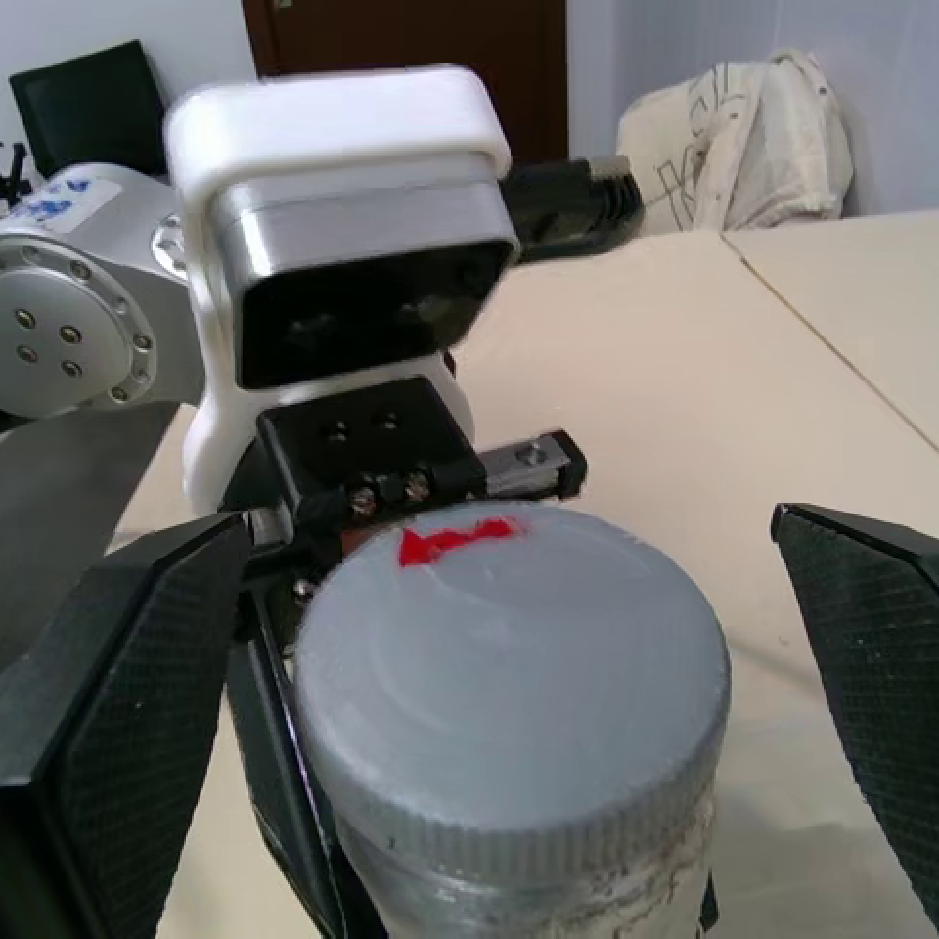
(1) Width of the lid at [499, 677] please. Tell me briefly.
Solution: My estimate is 4.0 cm.
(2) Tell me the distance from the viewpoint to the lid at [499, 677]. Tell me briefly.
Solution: 7.2 cm, roughly.
